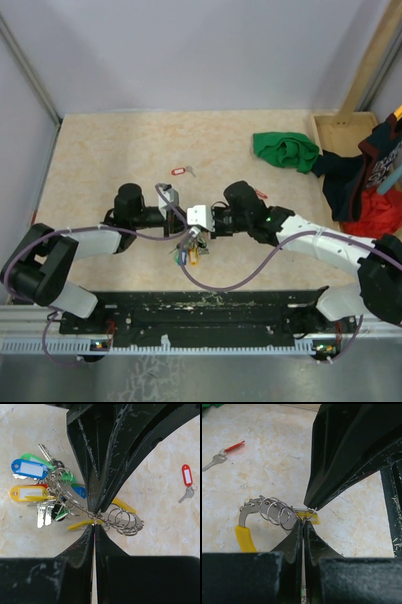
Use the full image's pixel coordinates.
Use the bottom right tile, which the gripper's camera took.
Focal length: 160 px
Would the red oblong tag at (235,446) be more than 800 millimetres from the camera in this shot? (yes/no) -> No.
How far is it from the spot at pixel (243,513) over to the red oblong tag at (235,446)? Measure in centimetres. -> About 21.6 centimetres.
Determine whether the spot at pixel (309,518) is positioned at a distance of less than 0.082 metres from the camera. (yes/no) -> No.
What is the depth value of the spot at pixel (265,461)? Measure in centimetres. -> About 32.9 centimetres.
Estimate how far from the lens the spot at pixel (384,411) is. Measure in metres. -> About 0.075 metres.
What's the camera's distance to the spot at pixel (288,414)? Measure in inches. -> About 16.7 inches.
